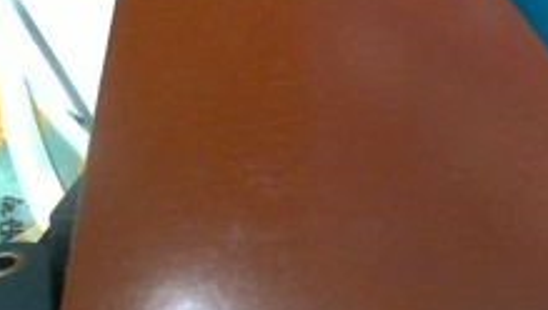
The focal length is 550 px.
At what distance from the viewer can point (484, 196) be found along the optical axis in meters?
0.062

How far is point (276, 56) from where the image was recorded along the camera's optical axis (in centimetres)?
7.9

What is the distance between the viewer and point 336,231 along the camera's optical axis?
0.061 metres

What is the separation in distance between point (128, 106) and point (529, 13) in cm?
9.1

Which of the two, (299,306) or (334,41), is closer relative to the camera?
(299,306)

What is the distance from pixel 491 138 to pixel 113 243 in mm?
47

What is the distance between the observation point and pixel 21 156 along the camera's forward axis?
5.30 inches

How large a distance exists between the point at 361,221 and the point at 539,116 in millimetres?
28

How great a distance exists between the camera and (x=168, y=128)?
0.235ft

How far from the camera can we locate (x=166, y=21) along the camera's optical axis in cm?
8.5

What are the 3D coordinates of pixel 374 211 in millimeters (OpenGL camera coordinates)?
(11, -6, -62)

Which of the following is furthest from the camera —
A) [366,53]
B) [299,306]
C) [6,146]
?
[6,146]

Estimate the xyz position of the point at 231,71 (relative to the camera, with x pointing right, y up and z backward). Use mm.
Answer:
(-6, 12, -78)

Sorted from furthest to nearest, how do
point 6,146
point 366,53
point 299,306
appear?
point 6,146, point 366,53, point 299,306

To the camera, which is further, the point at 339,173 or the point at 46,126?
the point at 46,126

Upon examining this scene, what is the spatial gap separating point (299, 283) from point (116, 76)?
0.041m

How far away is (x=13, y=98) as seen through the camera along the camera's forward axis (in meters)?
0.150

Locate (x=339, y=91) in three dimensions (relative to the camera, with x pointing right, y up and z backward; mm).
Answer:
(9, 9, -74)

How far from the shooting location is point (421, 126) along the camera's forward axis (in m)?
0.069

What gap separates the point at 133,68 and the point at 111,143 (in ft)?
0.045

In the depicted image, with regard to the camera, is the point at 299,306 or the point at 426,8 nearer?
the point at 299,306

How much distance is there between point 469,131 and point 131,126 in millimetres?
44

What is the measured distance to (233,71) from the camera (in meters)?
0.078
